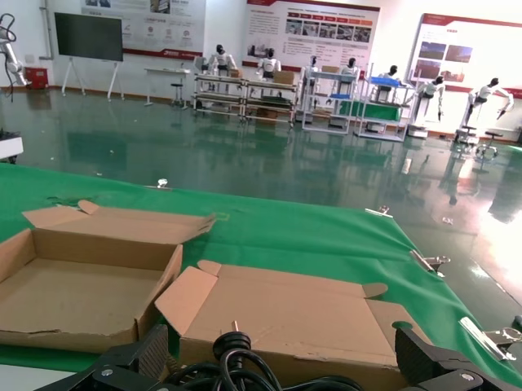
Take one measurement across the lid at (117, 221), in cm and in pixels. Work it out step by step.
True size ≈ 31.1 cm
Edge pixels: (29, 210), (205, 232)
Apparent size = sqrt((205 - 29)^2 + (232 - 210)^2) = 177 px
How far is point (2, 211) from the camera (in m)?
0.652
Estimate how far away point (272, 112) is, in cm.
660.4
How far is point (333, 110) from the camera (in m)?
6.481
